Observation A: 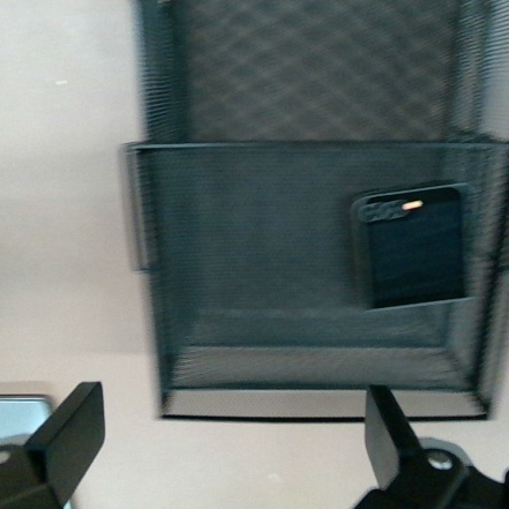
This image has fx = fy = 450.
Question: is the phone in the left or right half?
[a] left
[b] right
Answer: b

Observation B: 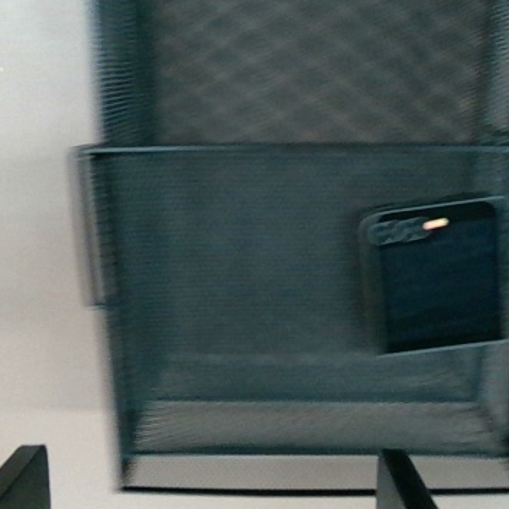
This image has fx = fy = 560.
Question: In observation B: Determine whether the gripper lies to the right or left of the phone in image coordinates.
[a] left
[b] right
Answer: a

